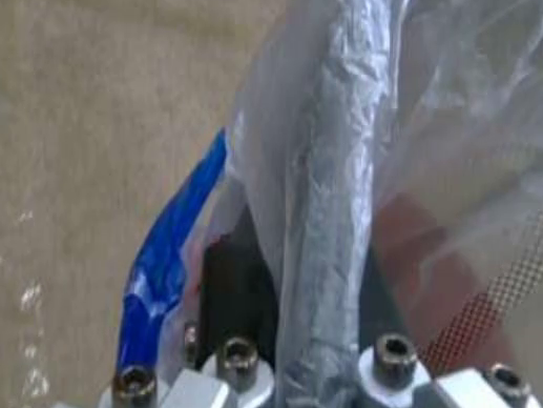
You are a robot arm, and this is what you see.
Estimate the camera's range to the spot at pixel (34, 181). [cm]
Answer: 59
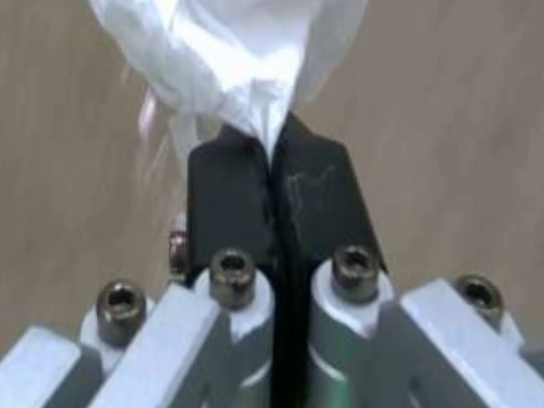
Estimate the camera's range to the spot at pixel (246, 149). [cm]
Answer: 13
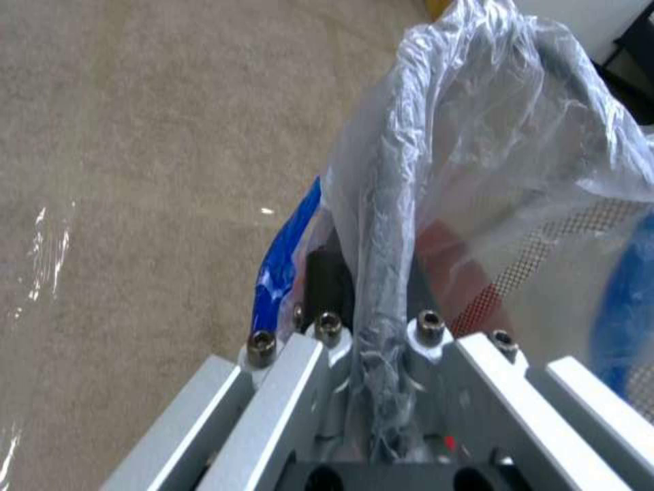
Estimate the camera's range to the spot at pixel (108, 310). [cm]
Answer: 44
